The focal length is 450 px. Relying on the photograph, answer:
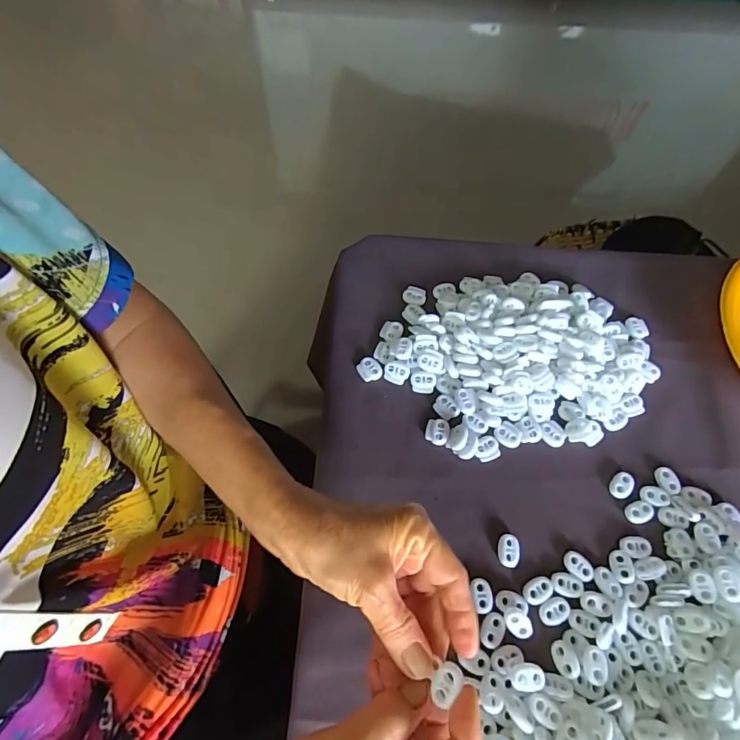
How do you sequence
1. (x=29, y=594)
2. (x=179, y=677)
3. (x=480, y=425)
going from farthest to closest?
1. (x=480, y=425)
2. (x=179, y=677)
3. (x=29, y=594)

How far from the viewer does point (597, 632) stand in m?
0.308

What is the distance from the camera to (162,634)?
0.904 feet

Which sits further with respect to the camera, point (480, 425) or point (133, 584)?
point (480, 425)

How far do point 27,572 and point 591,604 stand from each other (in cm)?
34.1

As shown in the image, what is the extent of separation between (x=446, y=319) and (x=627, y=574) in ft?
0.791

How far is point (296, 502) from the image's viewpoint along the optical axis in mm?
245

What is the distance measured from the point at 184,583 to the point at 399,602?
5.78 inches

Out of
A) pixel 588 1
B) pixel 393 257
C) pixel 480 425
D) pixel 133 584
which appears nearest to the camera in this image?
pixel 133 584

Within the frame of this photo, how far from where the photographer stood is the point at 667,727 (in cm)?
27.5

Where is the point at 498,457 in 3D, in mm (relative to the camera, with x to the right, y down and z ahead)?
(105, 72, 365)

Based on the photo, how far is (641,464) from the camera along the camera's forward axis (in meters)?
0.367

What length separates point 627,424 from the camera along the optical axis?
15.07 inches

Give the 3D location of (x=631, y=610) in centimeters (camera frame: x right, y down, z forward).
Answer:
(18.5, 17.1, 31.6)

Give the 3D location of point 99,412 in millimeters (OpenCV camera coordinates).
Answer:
(-164, 26, 271)

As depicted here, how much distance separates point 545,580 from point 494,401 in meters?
0.138

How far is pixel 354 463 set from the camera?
37.7 cm

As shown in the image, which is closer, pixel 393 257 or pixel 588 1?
pixel 393 257

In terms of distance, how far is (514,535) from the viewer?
1.102 feet

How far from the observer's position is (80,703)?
0.789 feet

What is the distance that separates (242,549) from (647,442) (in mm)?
347

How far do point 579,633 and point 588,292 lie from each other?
295 mm

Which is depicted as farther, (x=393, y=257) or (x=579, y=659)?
(x=393, y=257)
